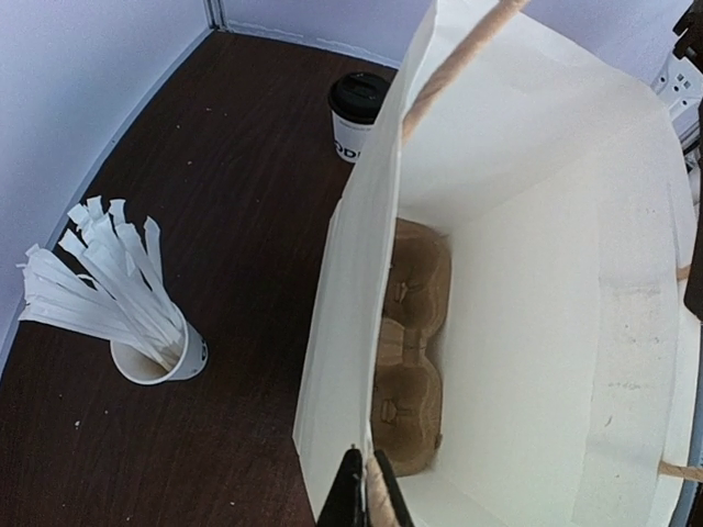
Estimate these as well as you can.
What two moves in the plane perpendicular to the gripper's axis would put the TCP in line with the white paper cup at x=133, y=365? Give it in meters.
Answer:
The alignment correction needed for the white paper cup at x=133, y=365 in the gripper frame is 0.235 m left and 0.130 m down.
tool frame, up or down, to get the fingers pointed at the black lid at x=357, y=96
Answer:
For pointing at the black lid at x=357, y=96, the required vertical shift in the gripper's own frame is up.
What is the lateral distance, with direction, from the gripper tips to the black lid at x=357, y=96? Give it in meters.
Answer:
Taken left-right from the claw, the black lid at x=357, y=96 is located 0.010 m left.
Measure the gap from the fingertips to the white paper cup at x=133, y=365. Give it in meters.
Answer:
The separation between the fingertips and the white paper cup at x=133, y=365 measures 0.329 m.
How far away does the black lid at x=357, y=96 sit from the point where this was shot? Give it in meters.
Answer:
The black lid at x=357, y=96 has a depth from the camera of 0.418 m.
